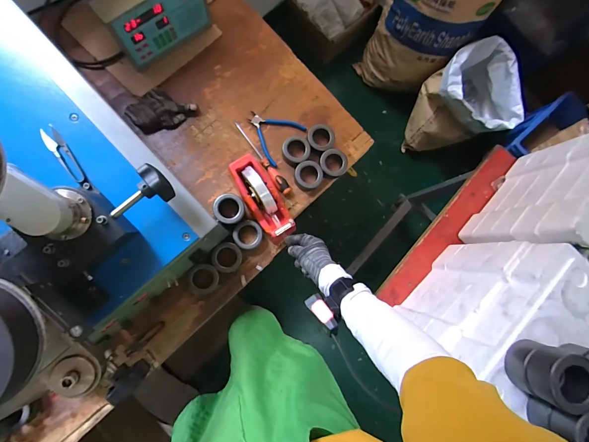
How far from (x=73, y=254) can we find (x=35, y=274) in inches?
1.89

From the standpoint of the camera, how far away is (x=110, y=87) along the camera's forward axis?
2.347 feet

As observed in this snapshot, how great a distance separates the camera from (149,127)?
694mm

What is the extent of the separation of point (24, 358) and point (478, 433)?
42.8cm

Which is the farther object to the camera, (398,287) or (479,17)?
(479,17)

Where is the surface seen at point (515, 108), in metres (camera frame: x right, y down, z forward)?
(0.854, -0.437, 1.126)

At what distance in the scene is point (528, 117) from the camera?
1190 mm

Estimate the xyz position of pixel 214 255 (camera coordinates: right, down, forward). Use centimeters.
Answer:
(-18.0, 7.7, 65.6)

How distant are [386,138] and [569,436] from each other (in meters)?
1.319

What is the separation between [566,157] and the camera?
23.06 inches

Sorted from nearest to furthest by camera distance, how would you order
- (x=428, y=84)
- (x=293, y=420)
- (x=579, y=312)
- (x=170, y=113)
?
(x=293, y=420) < (x=579, y=312) < (x=170, y=113) < (x=428, y=84)

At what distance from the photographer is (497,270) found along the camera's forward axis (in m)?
0.514

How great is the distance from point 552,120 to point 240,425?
56.30 inches

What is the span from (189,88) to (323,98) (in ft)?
1.128

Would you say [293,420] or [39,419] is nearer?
[293,420]

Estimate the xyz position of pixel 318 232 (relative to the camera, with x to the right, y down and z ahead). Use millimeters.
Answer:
(114, 55, 1377)

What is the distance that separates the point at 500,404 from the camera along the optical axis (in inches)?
10.35

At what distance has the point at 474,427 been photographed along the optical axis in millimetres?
247

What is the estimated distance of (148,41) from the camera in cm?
66.2

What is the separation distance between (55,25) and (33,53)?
1.142ft

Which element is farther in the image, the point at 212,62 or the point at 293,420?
the point at 212,62

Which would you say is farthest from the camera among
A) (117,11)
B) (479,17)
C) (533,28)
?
(533,28)

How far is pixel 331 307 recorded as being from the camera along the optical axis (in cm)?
47.8
